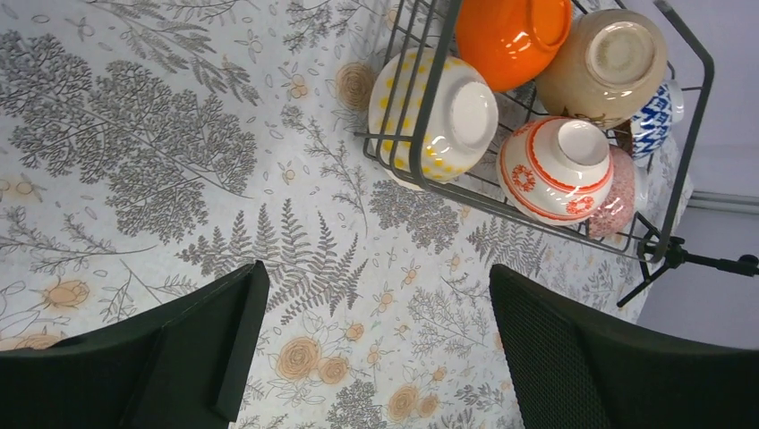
Which way does the pink bowl at <612, 216> travel if it's shoved outward, away from the photo's middle, left or right? Answer: right
If something struck the pink bowl at <612, 216> on its left as seen in the photo, would the pink bowl at <612, 216> move toward the middle or the edge of the frame? Answer: the edge
